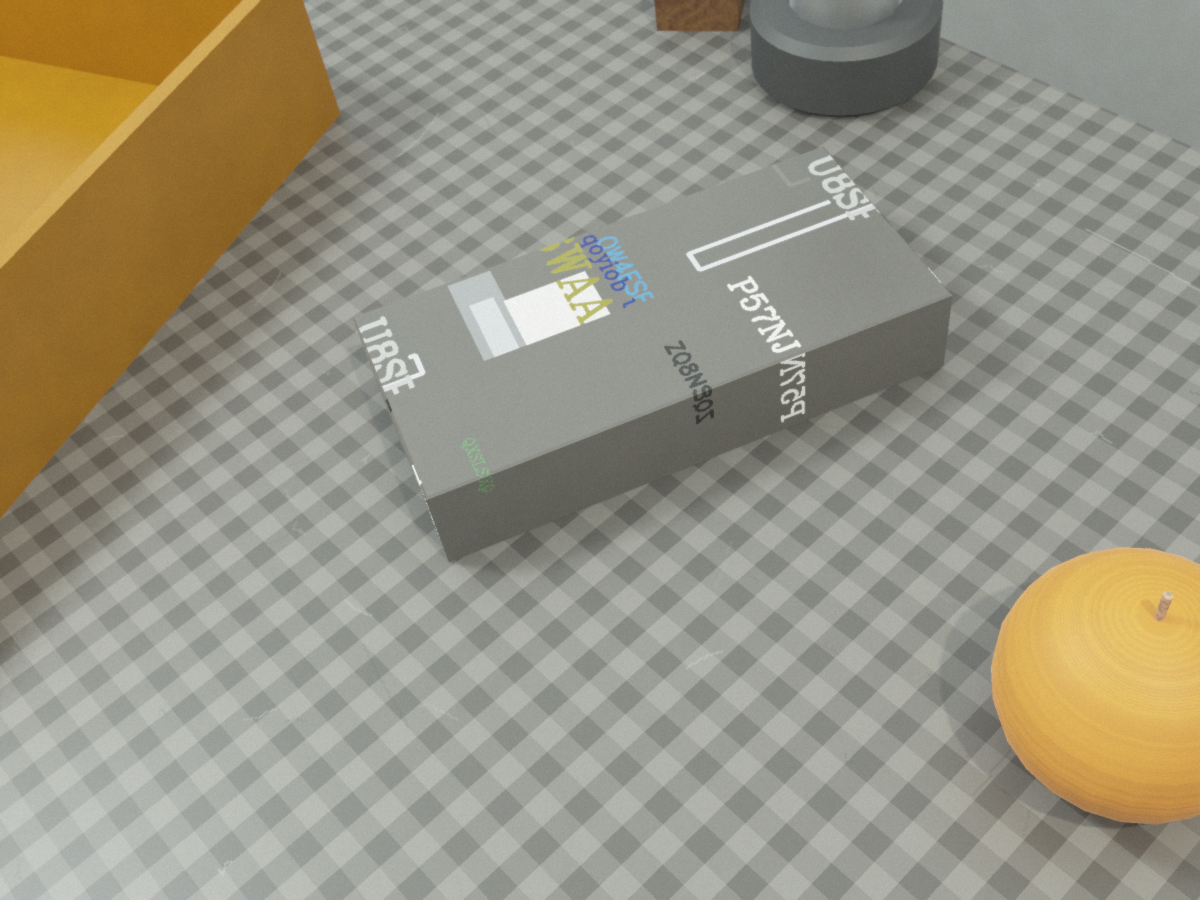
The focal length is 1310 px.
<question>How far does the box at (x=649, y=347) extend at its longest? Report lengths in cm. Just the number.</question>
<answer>18.8</answer>
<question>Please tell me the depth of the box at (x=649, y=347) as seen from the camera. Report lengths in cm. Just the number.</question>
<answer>44.3</answer>
